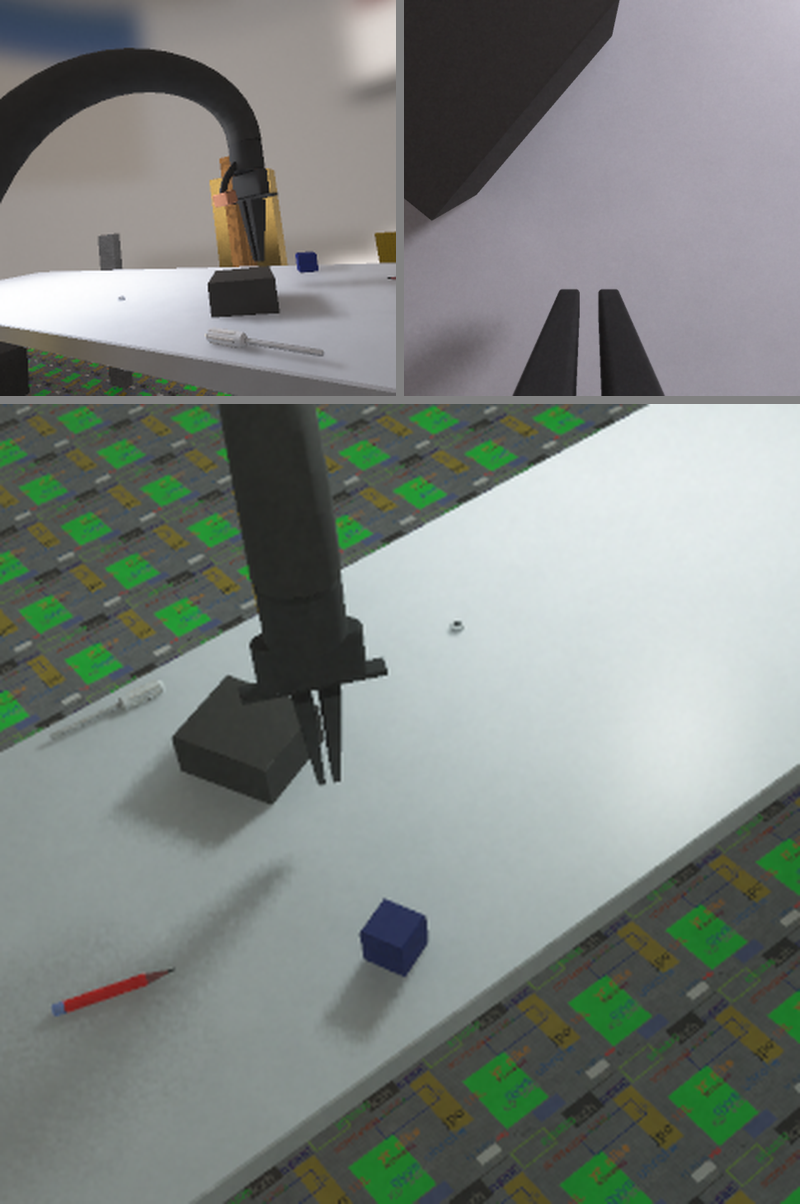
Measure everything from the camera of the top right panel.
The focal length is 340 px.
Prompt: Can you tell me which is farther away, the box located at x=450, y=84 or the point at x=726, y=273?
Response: the point at x=726, y=273

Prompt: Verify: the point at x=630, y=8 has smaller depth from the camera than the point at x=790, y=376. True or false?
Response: true

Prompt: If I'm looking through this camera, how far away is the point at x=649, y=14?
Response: 14.4cm

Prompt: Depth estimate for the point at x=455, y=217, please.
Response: 16.0cm

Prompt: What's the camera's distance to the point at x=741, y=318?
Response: 17.4cm

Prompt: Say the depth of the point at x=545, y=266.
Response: 16.6cm

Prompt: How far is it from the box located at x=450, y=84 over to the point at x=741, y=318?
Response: 16.6cm

